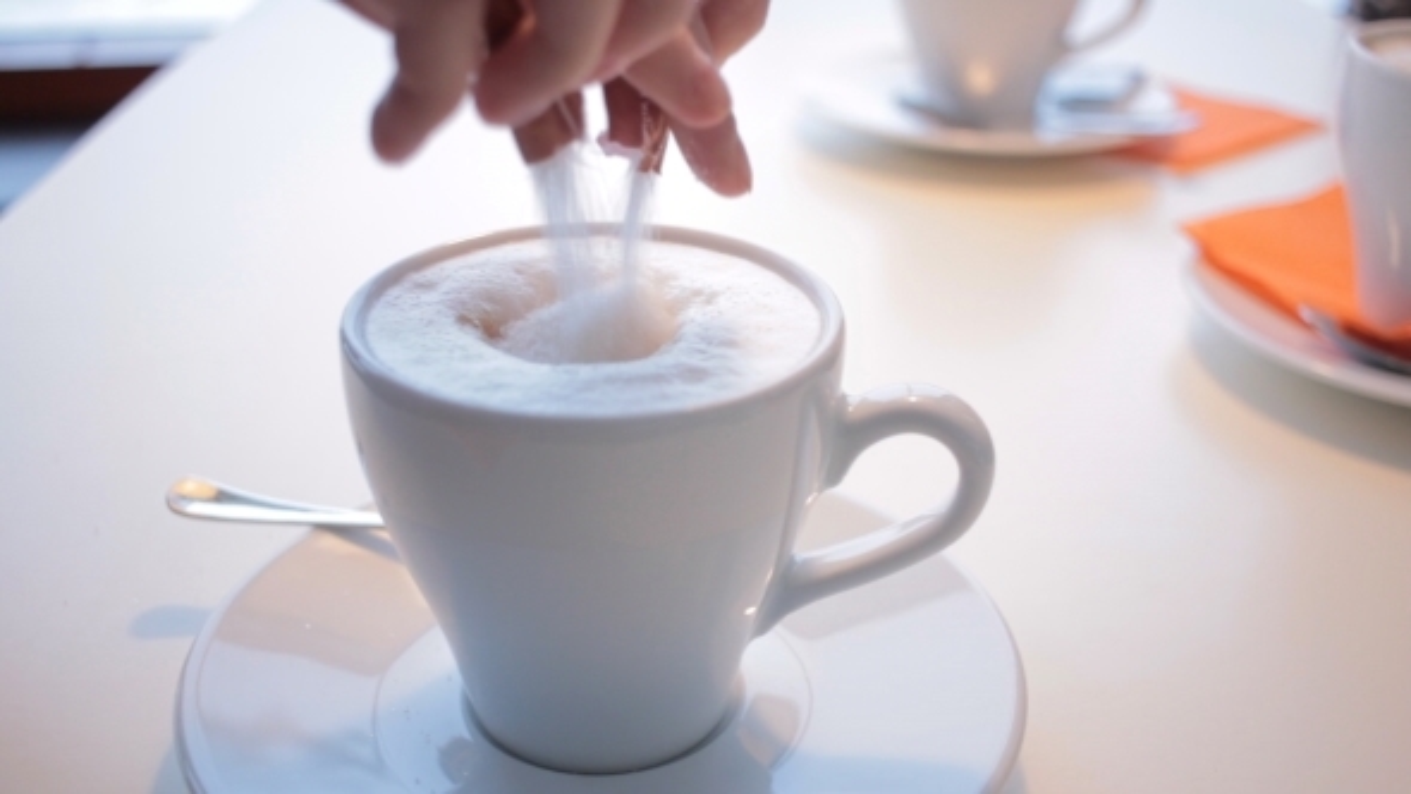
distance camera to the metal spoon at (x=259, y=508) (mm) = 462
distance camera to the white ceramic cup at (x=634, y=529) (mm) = 380
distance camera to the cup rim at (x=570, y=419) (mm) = 369
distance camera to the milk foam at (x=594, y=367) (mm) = 391
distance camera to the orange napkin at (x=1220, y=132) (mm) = 734
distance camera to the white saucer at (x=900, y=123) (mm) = 732
